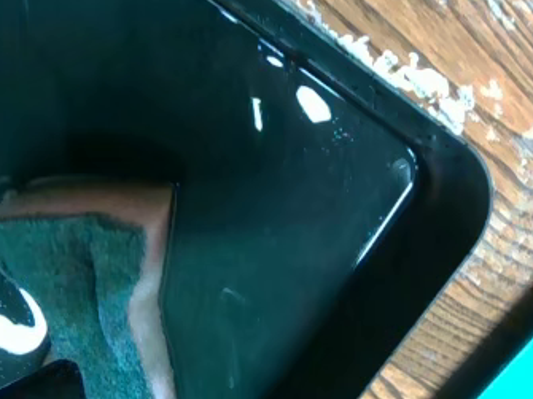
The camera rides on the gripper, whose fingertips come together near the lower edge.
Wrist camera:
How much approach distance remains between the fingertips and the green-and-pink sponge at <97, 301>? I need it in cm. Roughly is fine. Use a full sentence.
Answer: Looking down the gripper's axis, the fingertips are behind the green-and-pink sponge at <97, 301> by 6 cm.
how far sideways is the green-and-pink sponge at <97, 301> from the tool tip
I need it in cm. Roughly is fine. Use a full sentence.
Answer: Measured left/right from the fingertips, the green-and-pink sponge at <97, 301> sits 7 cm to the left.
